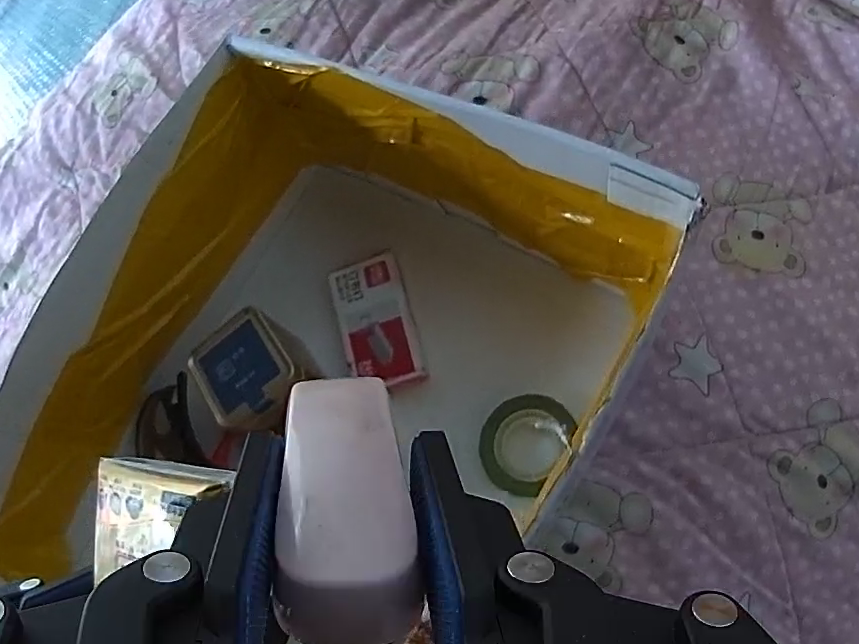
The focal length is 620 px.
[request] How wide should I open the fingers to get around the red-and-white small box? Roughly is fine.
[reply] 4 cm
[request] Estimate the camera's range to the red-and-white small box. Roughly is fine.
[reply] 32 cm
